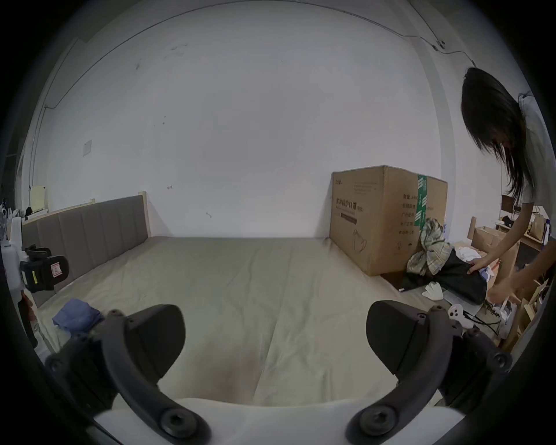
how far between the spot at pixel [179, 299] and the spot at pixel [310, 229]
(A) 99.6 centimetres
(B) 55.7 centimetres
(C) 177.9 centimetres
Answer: (A) 99.6 centimetres
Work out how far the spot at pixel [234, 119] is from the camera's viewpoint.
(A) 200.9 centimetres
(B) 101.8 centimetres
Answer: (B) 101.8 centimetres
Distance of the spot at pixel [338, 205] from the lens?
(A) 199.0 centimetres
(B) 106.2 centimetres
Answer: (B) 106.2 centimetres
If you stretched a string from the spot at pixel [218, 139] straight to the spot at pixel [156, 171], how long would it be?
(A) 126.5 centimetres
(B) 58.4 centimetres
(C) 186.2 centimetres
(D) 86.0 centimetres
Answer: (B) 58.4 centimetres
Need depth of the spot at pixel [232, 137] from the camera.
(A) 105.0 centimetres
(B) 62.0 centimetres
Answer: (A) 105.0 centimetres
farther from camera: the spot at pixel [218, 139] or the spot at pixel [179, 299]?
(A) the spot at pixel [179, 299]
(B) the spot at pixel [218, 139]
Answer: (B) the spot at pixel [218, 139]
